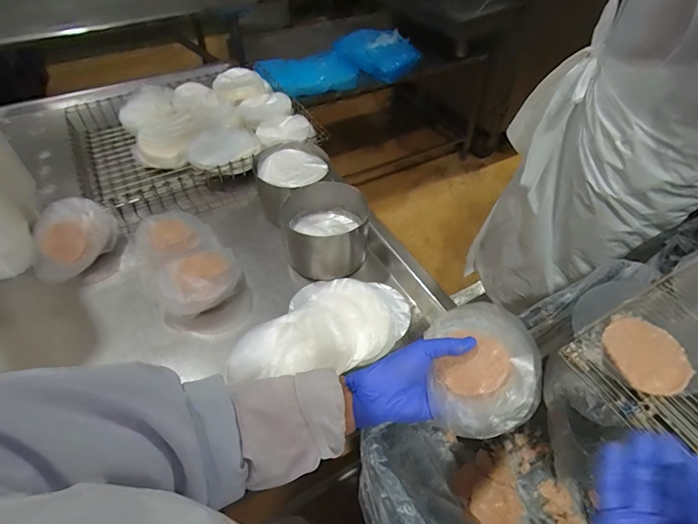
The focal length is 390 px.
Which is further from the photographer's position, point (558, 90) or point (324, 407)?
point (558, 90)

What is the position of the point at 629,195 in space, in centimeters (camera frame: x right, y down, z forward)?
(49.5, -11.7, 69.8)

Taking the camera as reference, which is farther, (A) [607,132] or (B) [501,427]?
(A) [607,132]

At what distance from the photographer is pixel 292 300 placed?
658 millimetres

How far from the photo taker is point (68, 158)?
2.950 ft

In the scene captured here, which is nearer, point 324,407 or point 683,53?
point 324,407

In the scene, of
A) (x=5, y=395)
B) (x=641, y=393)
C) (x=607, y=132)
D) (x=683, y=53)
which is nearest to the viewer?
(x=5, y=395)

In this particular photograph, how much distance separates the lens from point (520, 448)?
66.2 centimetres

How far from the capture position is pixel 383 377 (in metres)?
0.400

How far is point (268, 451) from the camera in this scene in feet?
1.127

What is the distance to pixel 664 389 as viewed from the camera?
0.351m

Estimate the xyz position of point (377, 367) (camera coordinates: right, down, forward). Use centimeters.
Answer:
(3.0, 10.9, 40.9)

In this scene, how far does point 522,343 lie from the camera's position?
0.412m

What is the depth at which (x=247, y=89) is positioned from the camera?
977 millimetres

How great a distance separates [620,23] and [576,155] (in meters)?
0.218

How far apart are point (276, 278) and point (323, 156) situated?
258 millimetres

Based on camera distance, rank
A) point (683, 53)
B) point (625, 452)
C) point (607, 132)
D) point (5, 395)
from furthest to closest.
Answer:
point (607, 132) → point (683, 53) → point (625, 452) → point (5, 395)

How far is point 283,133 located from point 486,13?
1.203 meters

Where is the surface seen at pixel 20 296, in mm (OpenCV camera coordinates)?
(-540, 56, 649)

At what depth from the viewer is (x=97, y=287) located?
0.664 m

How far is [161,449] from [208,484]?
0.171 ft

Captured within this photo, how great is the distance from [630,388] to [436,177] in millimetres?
1996

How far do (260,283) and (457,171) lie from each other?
1.827 m
